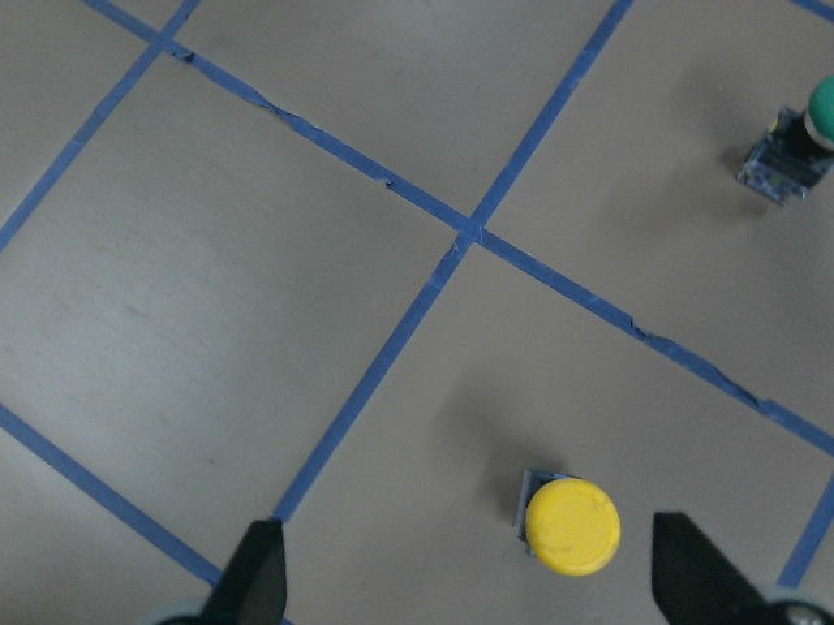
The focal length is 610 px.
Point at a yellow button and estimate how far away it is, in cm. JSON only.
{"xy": [571, 517], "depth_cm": 25.2}
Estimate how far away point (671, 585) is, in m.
0.134
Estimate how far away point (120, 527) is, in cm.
34.4
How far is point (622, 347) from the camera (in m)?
0.342
